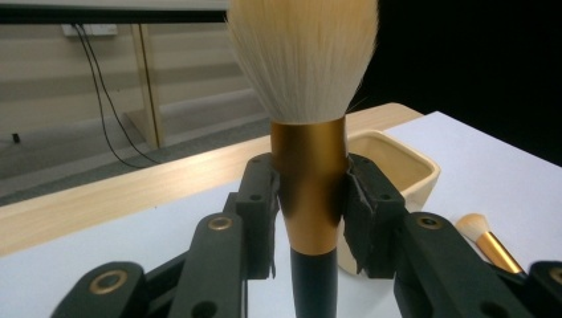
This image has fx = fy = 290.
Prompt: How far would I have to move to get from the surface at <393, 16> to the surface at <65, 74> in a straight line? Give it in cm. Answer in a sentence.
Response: The estimated distance from the surface at <65, 74> to the surface at <393, 16> is 125.6 centimeters.

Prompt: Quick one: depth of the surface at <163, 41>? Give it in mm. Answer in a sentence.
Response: The surface at <163, 41> is at a depth of 1245 millimeters.

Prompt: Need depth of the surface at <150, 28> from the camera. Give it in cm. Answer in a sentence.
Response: The surface at <150, 28> is at a depth of 118.8 centimeters.

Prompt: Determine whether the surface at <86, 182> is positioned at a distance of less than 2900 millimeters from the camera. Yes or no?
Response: Yes

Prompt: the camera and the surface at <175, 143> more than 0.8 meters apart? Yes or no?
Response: Yes

